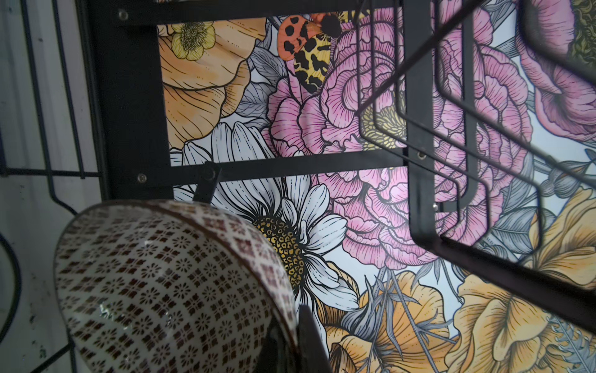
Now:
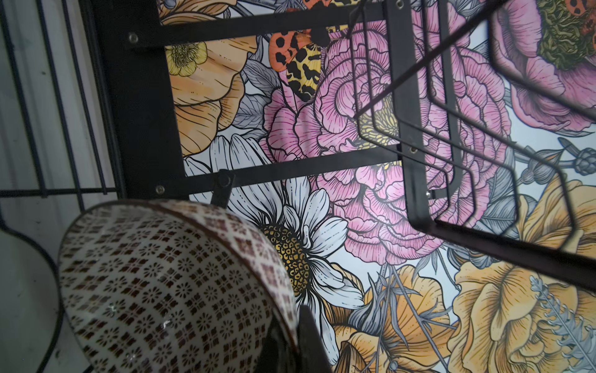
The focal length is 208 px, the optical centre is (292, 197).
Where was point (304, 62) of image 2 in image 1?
[313, 53]
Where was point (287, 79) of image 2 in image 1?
[294, 69]
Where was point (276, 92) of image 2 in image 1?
[282, 82]
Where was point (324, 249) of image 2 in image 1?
[321, 246]
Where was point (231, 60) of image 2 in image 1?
[238, 47]
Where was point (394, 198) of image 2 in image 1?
[398, 200]
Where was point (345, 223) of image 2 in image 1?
[345, 221]
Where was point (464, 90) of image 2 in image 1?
[483, 91]
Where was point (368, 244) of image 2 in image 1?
[367, 245]
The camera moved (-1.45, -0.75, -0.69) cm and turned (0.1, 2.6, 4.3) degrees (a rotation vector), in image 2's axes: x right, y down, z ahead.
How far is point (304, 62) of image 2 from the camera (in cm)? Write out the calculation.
In image 1: (313, 53)
Lens distortion: small, but non-square pixels can throw off triangulation
Depth ≈ 27.6 cm
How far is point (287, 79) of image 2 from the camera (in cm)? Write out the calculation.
In image 1: (294, 69)
Lens distortion: small, but non-square pixels can throw off triangulation
Depth ≈ 27.6 cm
